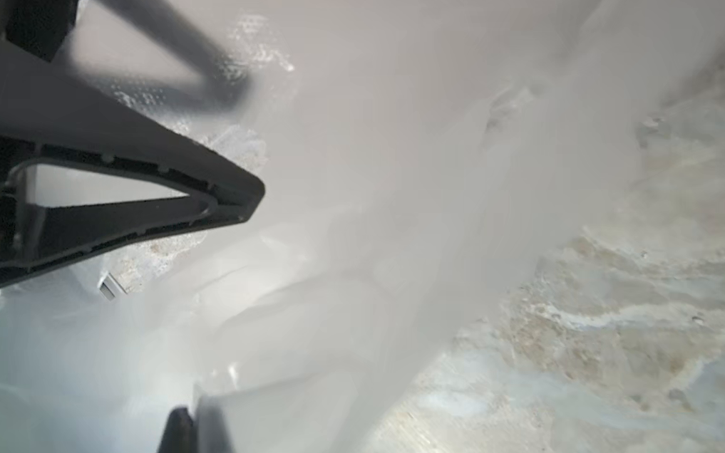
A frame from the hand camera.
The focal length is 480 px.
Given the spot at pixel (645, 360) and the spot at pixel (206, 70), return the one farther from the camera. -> The spot at pixel (645, 360)
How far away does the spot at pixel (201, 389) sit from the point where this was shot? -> 0.34 m
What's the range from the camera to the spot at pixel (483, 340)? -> 0.33 m
